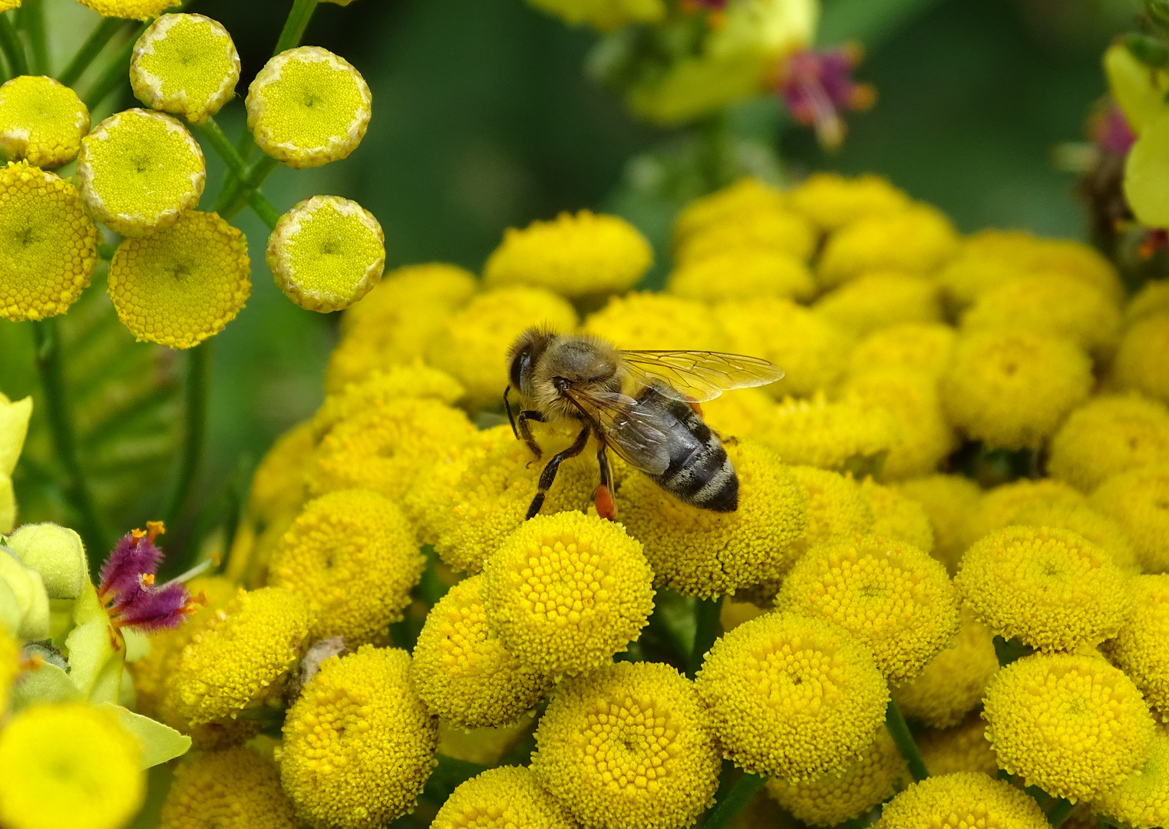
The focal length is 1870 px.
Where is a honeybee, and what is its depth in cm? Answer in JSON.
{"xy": [630, 411], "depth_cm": 10.6}
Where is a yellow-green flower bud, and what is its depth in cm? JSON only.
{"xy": [140, 171], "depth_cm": 9.9}
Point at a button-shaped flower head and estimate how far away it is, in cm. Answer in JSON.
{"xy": [567, 592], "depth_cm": 9.4}
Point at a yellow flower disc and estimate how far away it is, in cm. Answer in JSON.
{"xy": [793, 697], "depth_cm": 9.4}
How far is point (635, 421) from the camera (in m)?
0.106
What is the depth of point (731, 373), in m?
0.115
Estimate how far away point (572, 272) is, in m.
0.133
